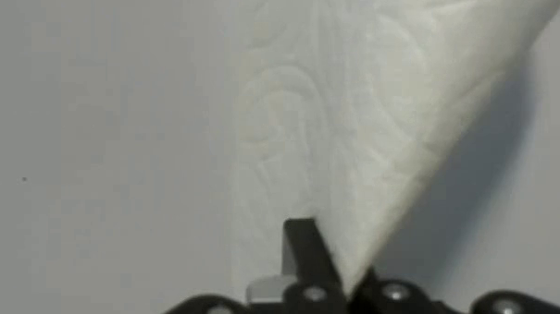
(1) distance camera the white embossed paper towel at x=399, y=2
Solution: approx. 14.5cm
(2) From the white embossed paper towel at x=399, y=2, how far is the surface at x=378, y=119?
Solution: approx. 2.4cm
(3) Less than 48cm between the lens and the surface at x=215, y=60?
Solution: yes
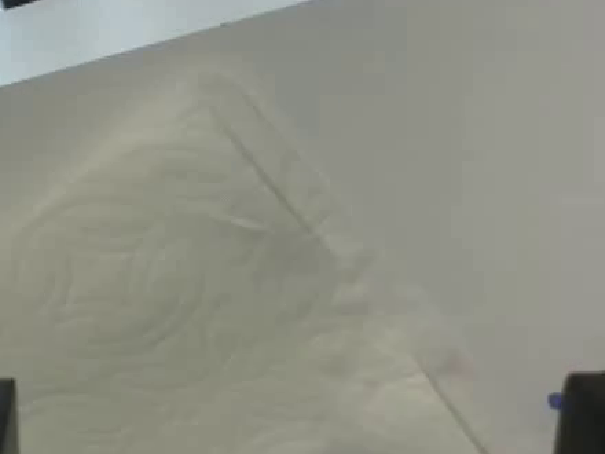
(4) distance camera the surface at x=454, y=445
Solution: approx. 31.8cm
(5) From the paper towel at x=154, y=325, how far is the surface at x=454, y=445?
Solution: approx. 9.8cm
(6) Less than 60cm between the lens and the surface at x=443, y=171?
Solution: yes
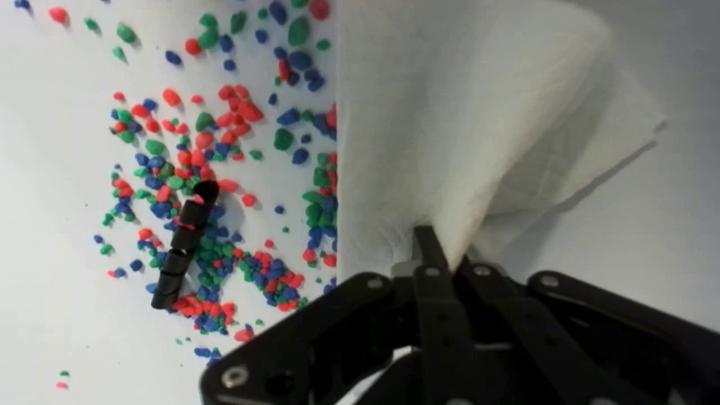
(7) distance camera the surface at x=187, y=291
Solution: approx. 21.2cm
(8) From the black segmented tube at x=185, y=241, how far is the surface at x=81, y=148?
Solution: approx. 6.2cm
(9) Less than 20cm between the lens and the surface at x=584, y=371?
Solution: yes
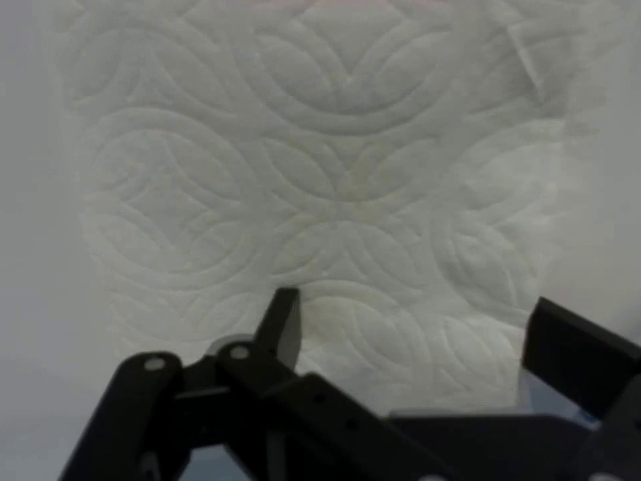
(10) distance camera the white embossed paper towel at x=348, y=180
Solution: approx. 14.1cm
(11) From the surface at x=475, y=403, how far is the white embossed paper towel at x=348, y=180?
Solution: approx. 8.8cm
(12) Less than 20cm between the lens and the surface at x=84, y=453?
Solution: yes
